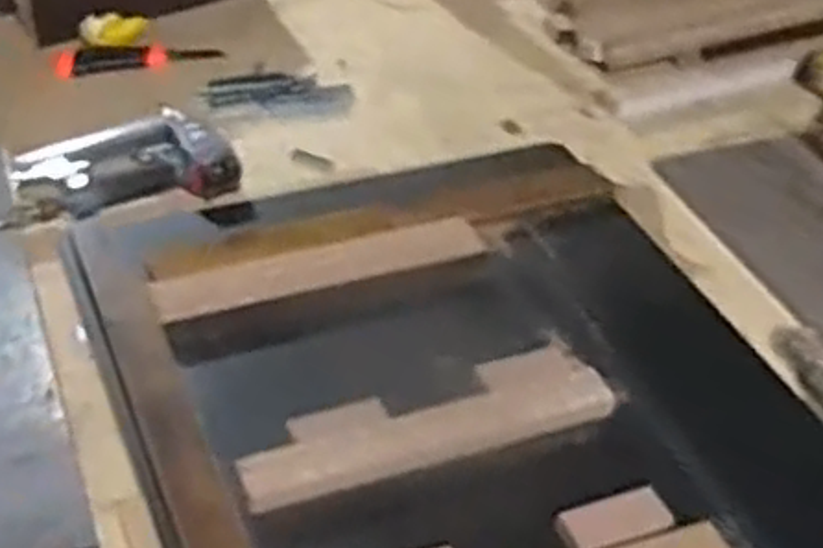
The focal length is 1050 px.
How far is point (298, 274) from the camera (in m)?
0.955
